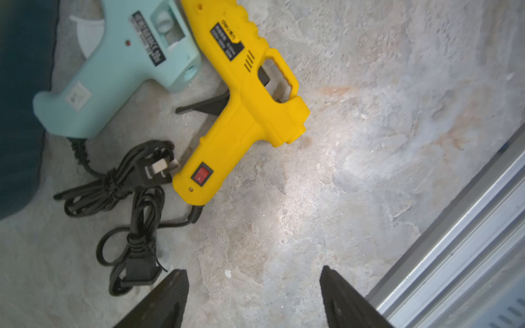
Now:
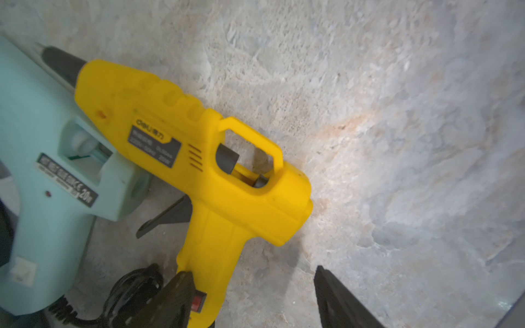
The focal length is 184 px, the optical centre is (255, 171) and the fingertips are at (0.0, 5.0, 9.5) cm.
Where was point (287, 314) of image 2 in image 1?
[255, 224]
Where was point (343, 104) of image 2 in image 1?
[340, 75]
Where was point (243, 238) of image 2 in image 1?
[255, 135]
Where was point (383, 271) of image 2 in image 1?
[331, 206]
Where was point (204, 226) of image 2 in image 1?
[233, 114]
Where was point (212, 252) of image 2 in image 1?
[230, 137]
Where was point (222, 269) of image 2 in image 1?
[231, 156]
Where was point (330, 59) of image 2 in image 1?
[341, 44]
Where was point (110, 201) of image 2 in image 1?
[173, 67]
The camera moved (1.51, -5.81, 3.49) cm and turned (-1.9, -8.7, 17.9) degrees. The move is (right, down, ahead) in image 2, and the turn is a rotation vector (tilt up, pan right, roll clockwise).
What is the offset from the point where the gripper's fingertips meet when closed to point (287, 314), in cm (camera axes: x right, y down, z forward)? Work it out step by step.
Match in image 1: (255, 224)
Lens distortion: small
Without the rotation = (255, 224) rotated by (1.9, 8.7, -17.9) degrees = (298, 211)
Disparity in y = 211 - 314 = -103 px
Pixels from centre = 211 - 171 = 40 px
Depth = (focal length * move down - pixels from centre * move ahead) / disparity = (184 * (-5.81) - 40 * 3.49) / (-103) = (-1069.04 - 139.6) / (-103) = -1208.64 / (-103) = 11.7 cm
Right of the camera ≈ 2.1 cm
Down from the camera ≈ 8.5 cm
From the fingertips = (right, down, depth) - fingertips = (2.1, 8.5, 11.7) - (0.0, 5.0, 9.5) = (2.1, 3.5, 2.2) cm
Between the fingers? no
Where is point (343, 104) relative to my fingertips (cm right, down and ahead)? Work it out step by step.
Match in image 1: (340, 75)
Lens distortion: small
Without the rotation = (340, 75) rotated by (1.9, 8.7, -17.9) degrees = (339, 31)
Disparity in y = 31 - 104 = -73 px
Pixels from centre = 31 - 171 = -140 px
Depth = (focal length * move down - pixels from centre * move ahead) / disparity = (184 * (-5.81) - (-140) * 3.49) / (-73) = (-1069.04 - (-488.6)) / (-73) = -580.44 / (-73) = 8.0 cm
Right of the camera ≈ 3.8 cm
Down from the camera ≈ -2.7 cm
From the fingertips = (right, down, depth) - fingertips = (3.8, -2.7, 8.0) - (0.0, 5.0, 9.5) = (3.8, -7.7, -1.5) cm
Between the fingers? no
